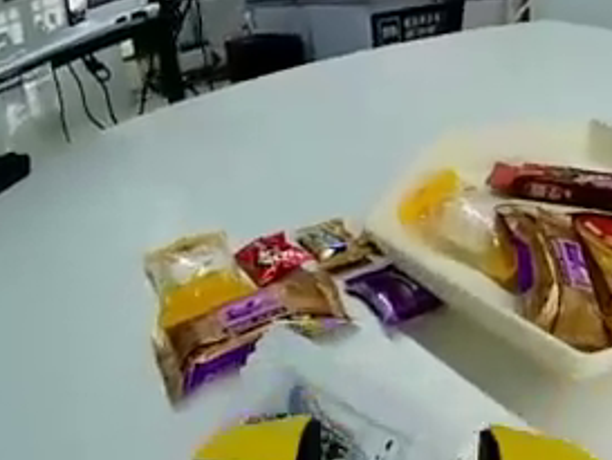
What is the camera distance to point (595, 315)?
5.82 inches

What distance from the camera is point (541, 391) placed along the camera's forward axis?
0.497ft

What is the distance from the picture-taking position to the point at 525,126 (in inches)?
11.10

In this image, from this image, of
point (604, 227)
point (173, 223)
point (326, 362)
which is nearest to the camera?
point (326, 362)

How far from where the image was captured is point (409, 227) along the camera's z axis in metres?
0.218

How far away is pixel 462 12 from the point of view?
215.3cm

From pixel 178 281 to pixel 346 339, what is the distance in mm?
88

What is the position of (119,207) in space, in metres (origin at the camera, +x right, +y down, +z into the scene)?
(-0.148, -0.016, 0.353)

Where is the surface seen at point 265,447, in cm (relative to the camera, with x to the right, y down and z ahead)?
(-1.0, 4.4, 9.0)

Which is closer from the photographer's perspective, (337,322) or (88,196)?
(337,322)

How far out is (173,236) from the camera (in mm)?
298

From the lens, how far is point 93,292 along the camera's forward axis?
10.17 inches

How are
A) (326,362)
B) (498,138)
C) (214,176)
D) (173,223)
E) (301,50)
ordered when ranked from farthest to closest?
(301,50) → (214,176) → (173,223) → (498,138) → (326,362)

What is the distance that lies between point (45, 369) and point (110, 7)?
68.5 centimetres

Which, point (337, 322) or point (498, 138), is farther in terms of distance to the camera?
point (498, 138)

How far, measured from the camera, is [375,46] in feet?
6.763

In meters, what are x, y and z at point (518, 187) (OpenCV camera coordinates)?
(0.121, -0.024, 0.249)

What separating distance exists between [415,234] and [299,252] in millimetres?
59

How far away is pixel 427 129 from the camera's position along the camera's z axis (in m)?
0.390

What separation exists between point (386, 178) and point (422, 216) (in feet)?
0.321

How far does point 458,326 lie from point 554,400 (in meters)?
0.054

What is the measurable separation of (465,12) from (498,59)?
6.085 feet

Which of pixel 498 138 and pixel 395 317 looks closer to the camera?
pixel 395 317
